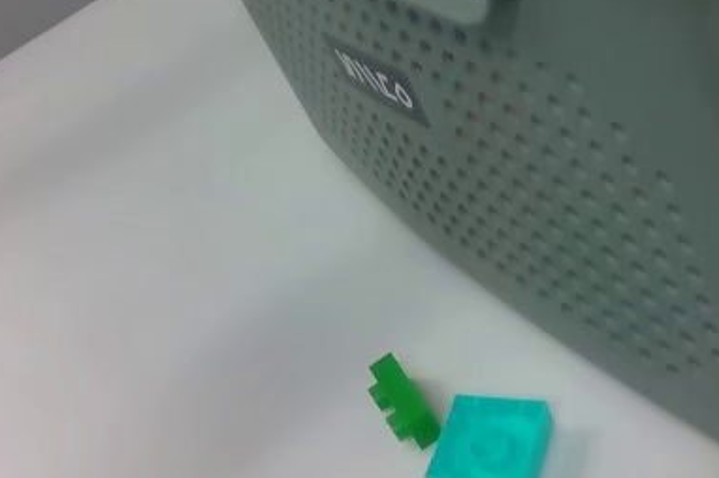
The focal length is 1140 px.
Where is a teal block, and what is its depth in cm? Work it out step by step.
Position in the image: (492, 448)
Opposite edges: (439, 440), (543, 455)
Apparent span = sqrt((543 - 439)^2 + (455 - 440)^2) = 105 px
Physical span: about 3.3 cm
Distance from the camera = focal length * physical span / apparent span = 1140 * 3.3 / 105 = 35.8 cm
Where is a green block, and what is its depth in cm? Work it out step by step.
Position in the image: (396, 392)
Opposite edges: (375, 363), (427, 446)
Apparent span = sqrt((427 - 375)^2 + (446 - 363)^2) = 98 px
Physical span: about 3.3 cm
Distance from the camera = focal length * physical span / apparent span = 1140 * 3.3 / 98 = 38.4 cm
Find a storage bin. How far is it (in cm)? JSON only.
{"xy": [708, 128], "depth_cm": 22.1}
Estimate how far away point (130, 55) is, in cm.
65.9
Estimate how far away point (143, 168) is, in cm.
56.2
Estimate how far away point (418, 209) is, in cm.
40.7
